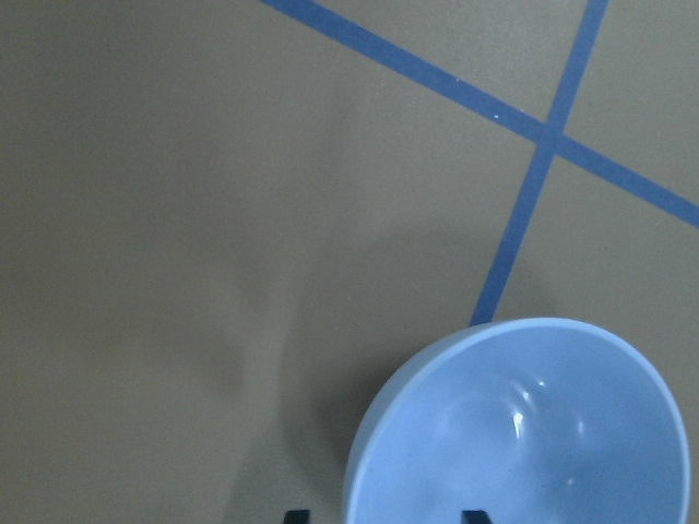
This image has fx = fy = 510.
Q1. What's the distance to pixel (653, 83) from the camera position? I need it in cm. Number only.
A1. 24.4

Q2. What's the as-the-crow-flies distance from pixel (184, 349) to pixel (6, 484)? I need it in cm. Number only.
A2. 8.1

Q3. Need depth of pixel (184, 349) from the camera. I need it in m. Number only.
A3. 0.200

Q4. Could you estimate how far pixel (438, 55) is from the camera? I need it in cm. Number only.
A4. 21.8

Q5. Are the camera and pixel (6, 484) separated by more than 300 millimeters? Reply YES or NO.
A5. NO.

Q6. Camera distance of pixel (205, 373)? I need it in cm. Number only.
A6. 20.3

